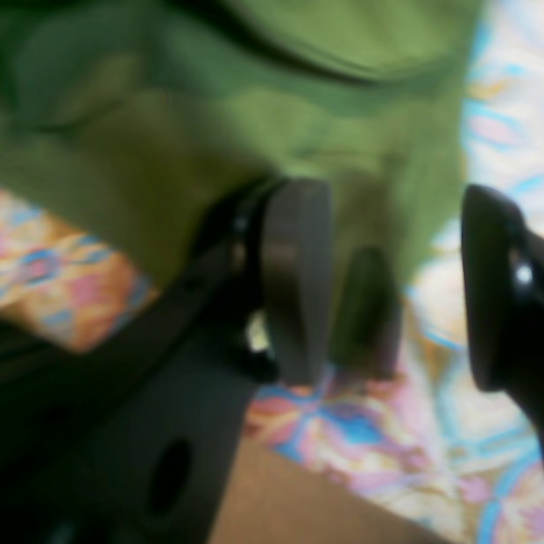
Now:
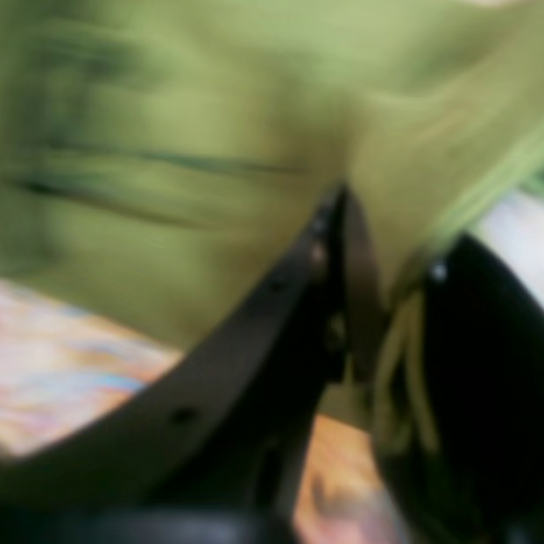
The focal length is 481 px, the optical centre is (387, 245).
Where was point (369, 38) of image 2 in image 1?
out of view
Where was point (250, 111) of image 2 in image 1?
out of view
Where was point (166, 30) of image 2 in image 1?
out of view
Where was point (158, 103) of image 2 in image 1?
out of view
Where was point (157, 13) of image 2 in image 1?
out of view
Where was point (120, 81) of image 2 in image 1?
out of view
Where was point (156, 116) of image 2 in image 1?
out of view
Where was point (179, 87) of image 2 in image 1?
out of view
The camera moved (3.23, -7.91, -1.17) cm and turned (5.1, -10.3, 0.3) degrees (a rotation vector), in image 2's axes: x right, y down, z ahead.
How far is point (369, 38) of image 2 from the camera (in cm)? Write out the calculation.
Match in image 1: out of view, so can't triangulate
Depth by eye ≈ 18.7 cm
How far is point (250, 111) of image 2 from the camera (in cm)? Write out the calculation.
Match in image 1: out of view, so can't triangulate
Depth by eye ≈ 19.6 cm
